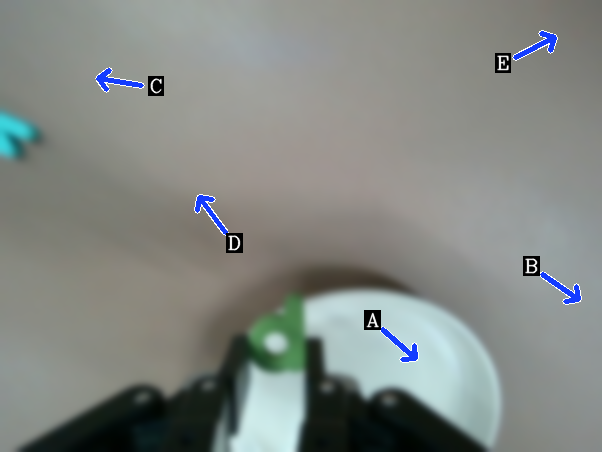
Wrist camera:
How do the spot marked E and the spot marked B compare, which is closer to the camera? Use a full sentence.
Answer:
Between the spot marked E and the spot marked B, the one closer to the camera is the spot marked E.
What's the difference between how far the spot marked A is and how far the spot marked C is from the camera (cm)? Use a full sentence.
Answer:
Compared with the spot marked C, the spot marked A is farther from the lens by 4.6 cm.
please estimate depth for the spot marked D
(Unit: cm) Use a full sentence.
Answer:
The camera sees the spot marked D at a depth of 22.8 cm.
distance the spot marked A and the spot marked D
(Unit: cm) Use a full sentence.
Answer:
Going straight from the spot marked A to the spot marked D covers 18.3 cm.
